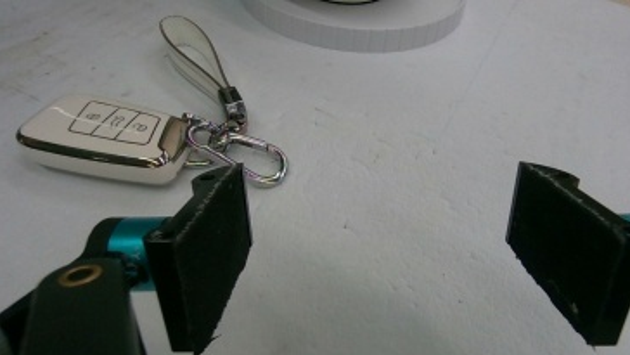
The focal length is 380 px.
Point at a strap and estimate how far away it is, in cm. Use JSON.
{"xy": [186, 37], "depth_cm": 22.6}
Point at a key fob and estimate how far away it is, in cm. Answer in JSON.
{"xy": [94, 135], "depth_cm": 15.0}
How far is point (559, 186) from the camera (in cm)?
8.8
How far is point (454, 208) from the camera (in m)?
0.166
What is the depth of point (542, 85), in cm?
23.1
